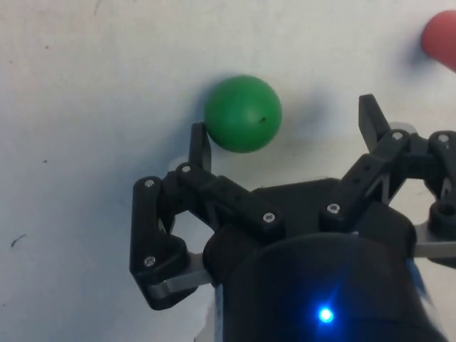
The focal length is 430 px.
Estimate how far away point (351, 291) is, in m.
0.105
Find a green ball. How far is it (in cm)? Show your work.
Location: (243, 110)
Opposite edges: (204, 114), (281, 114)
Apparent size = 281 - 204 = 77 px
Actual size ≈ 4.1 cm
Depth = focal length × actual size / apparent size = 430 × 4.1 / 77 = 22.9 cm
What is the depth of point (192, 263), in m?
0.152
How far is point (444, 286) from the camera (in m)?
0.411
